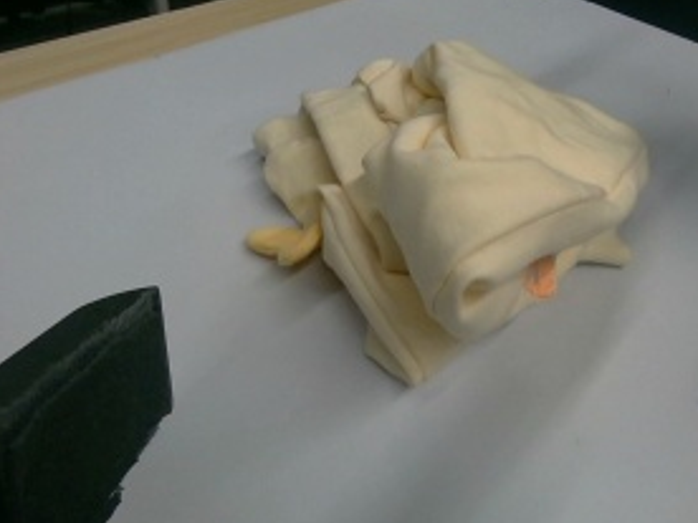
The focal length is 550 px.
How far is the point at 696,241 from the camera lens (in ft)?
0.92

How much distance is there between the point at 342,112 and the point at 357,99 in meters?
0.01

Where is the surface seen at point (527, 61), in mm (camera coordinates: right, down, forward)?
(137, -154, 415)

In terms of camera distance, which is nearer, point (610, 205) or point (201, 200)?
point (610, 205)

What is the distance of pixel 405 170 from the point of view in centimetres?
17.1

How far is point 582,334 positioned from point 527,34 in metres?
0.32

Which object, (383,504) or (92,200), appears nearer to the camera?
(383,504)

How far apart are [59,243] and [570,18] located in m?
0.46

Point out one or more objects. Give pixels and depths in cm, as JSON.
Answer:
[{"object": "garment", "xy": [459, 205], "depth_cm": 15.5}]

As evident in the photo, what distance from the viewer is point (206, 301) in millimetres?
227

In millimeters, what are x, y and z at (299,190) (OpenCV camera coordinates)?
(-22, -33, 257)

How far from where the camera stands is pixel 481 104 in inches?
7.89

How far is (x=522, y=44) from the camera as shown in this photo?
17.18 inches

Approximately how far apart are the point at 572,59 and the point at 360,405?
35.6 cm

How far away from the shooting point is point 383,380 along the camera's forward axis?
0.681 ft

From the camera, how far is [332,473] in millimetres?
181

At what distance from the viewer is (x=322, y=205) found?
224 mm

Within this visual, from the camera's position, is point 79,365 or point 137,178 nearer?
point 79,365
